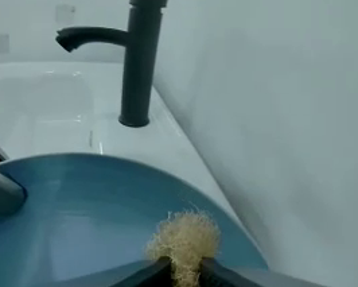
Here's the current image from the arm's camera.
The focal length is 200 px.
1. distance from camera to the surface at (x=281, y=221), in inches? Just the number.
6.1
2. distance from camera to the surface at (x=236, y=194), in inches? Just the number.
8.4
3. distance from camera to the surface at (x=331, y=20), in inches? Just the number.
4.5
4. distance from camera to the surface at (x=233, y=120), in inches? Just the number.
8.8
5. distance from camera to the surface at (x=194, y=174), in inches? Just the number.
8.2
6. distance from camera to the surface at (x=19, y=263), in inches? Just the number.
4.1
